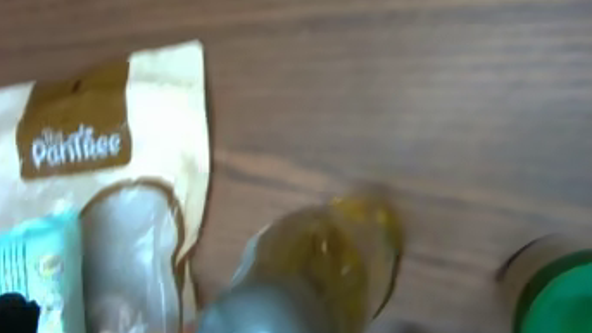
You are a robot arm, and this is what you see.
Which side edge of the image is the teal packet at x=23, y=261 not nearer to than the green-lidded jar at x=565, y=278, right or left? right
If rows were numbered upward starting from the bottom edge, which of the teal packet at x=23, y=261 or the brown-and-cream snack pouch would be in a higher-numbered row? the brown-and-cream snack pouch
If an ultrasonic sensor beside the lens pinged both, which echo would return last: the brown-and-cream snack pouch or the green-lidded jar? the brown-and-cream snack pouch
Would tapping the green-lidded jar from the right move it closer to the middle of the image? yes
After mirroring the image left-to-right, is the brown-and-cream snack pouch on the left or right side? right
Is the sign of range_to(the green-lidded jar) minus range_to(the brown-and-cream snack pouch) negative or positive? negative
